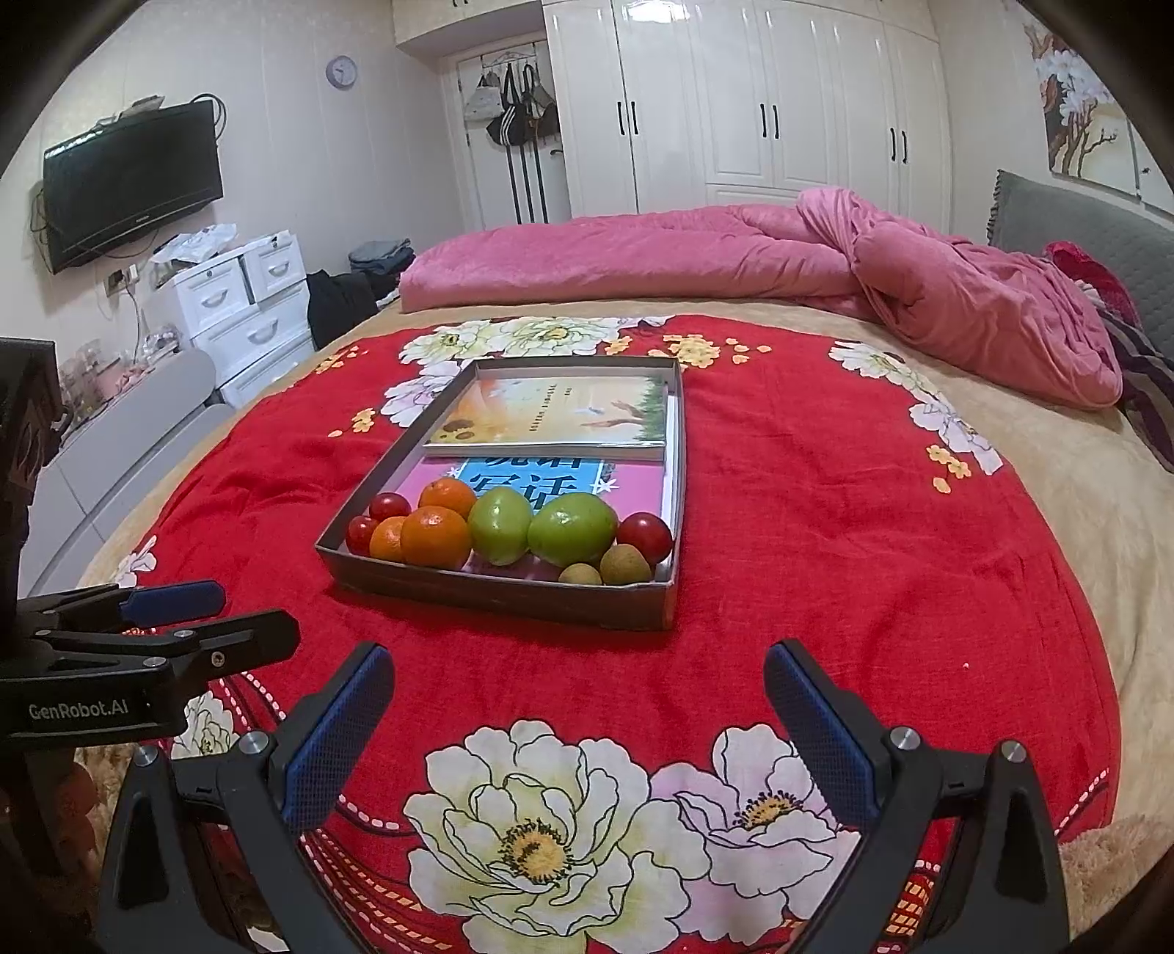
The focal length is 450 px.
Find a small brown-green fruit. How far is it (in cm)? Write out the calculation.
Location: (621, 568)
Endpoints: (599, 567), (646, 561)
Apparent size = sqrt((646 - 599)^2 + (567 - 561)^2) = 47 px
True size: about 2.5 cm
Distance = focal length * true size / apparent size = 450 * 2.5 / 47 = 23.9 cm
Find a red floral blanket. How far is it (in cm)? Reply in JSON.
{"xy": [552, 789], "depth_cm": 17.0}
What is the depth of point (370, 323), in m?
0.864
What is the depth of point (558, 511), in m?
0.252
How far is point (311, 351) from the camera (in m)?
1.396
